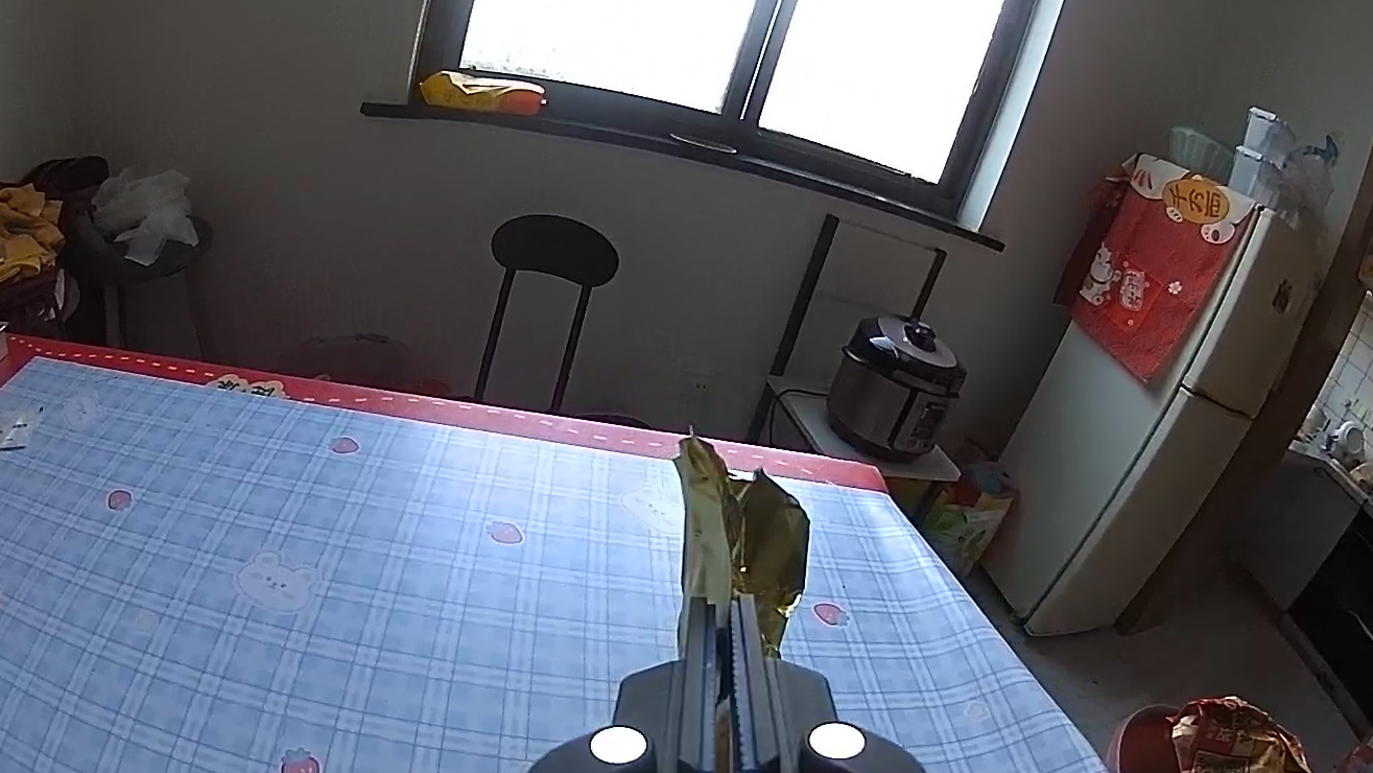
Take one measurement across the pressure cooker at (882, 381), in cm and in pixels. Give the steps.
Physical size ≈ 25.6 cm
Edges: (840, 361), (947, 411)
Size in the image = √((947 - 840)² + (411 - 361)²) = 118 px
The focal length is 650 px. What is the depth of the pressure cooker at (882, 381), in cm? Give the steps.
Distance from the camera = focal length × physical size / size in the image = 650 × 25.6 / 118 = 141.0 cm
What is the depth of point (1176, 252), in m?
1.252
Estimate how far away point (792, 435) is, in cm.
151.3
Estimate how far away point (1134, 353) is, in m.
1.381
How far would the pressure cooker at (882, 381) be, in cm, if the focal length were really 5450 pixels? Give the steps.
Distance from the camera = focal length × physical size / size in the image = 5450 × 25.6 / 118 = 1182.4 cm
